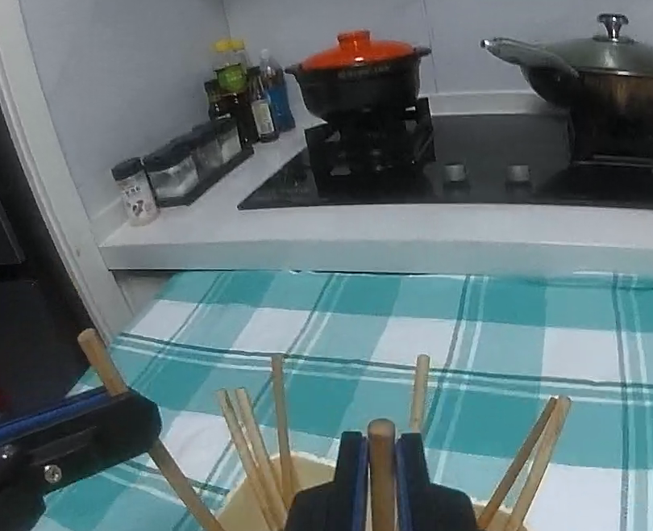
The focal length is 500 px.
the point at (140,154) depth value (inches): 35.0
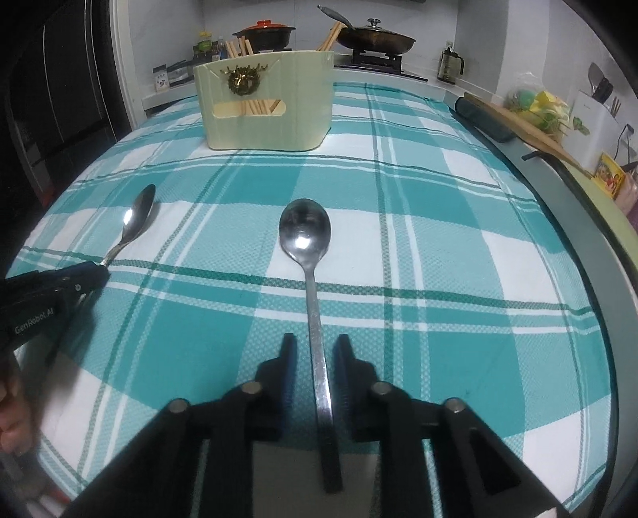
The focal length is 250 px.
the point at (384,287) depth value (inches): 6.0
